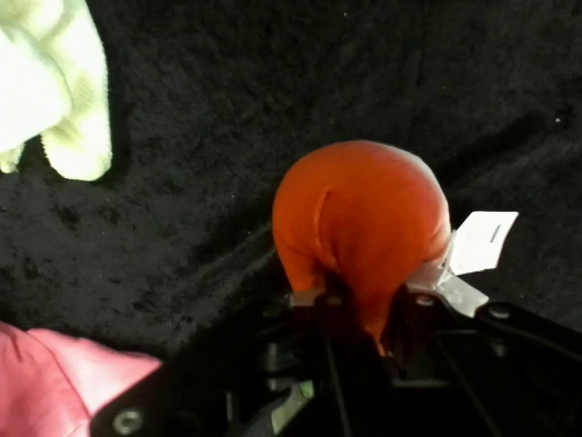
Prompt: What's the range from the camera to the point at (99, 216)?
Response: Around 242 millimetres

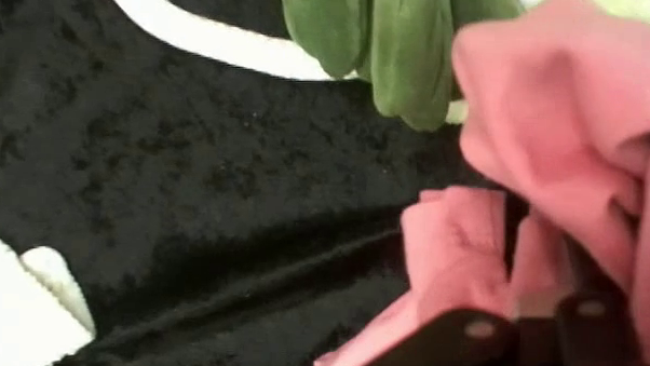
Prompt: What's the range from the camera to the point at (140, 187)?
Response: Around 321 millimetres

